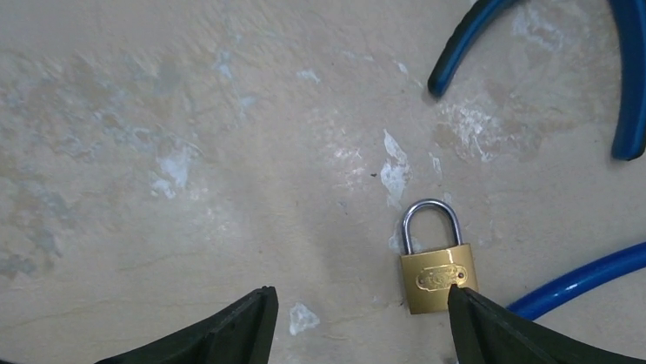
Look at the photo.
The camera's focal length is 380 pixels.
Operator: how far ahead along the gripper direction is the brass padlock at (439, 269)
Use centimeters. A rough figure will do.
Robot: About 3 centimeters along the axis.
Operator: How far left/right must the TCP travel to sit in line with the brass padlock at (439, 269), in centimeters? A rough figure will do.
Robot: Just about 4 centimeters to the right.
